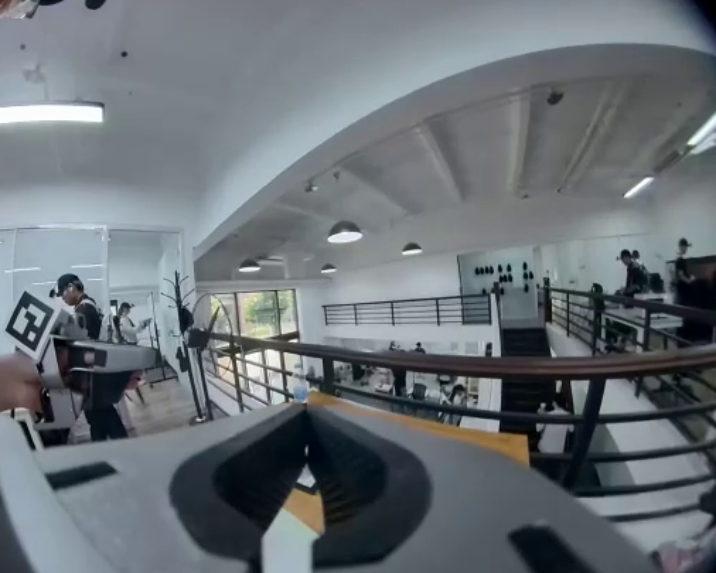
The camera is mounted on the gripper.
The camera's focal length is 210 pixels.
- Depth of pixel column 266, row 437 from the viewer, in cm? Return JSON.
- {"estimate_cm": 6.6}
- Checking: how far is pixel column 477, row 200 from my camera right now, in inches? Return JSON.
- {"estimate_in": 213.8}
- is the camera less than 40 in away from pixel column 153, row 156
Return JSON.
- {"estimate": false}
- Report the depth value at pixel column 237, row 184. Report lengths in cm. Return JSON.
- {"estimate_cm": 162.8}
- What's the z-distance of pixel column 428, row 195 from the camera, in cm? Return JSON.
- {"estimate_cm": 521.5}
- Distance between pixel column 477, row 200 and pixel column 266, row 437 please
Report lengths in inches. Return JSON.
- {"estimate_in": 264.1}
